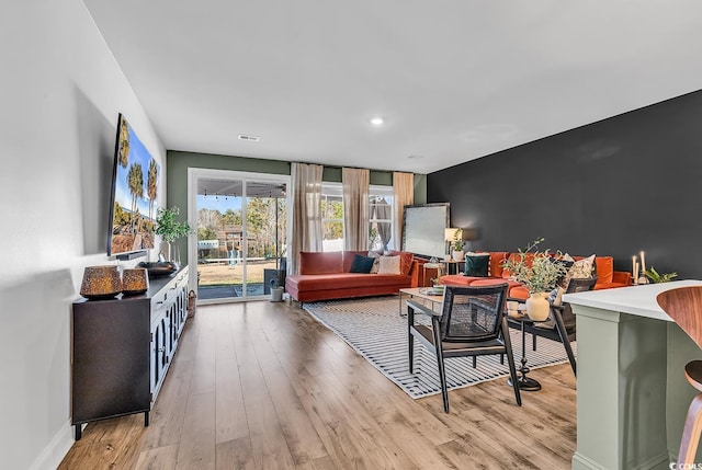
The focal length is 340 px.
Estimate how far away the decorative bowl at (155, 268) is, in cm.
327.5
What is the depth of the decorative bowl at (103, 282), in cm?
203.7
